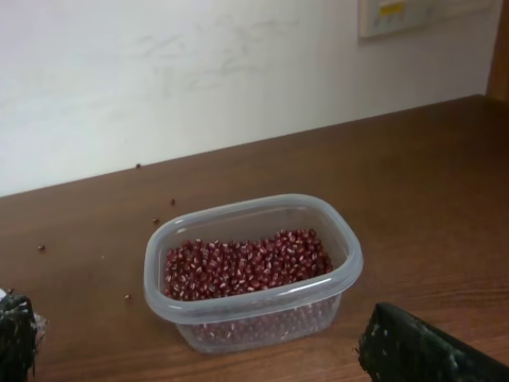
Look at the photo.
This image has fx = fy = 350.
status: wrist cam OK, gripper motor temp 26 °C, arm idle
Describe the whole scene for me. A clear plastic container partly filled with small dark red beans sits on a brown wooden surface against a white wall. A few loose beans are scattered on the wood to its left. Dark gripper parts show at the lower left and right edges, and part of a white wall fitting is visible at the top right.
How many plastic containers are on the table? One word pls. One
lateral delta fingertips to the tub near <256, 320>
Give it in cm. 4 cm right
how much up/down does the arm need to go, in the gripper's frame, to face the tub near <256, 320> straight on
Give it in cm. 11 cm down
what depth is the tub near <256, 320> at
Give it in cm. ~24 cm
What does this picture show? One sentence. An open clear container of dark red beans on a brown wooden surface, with a few stray beans lying nearby.
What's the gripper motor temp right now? The gripper motor is at 26 °C.
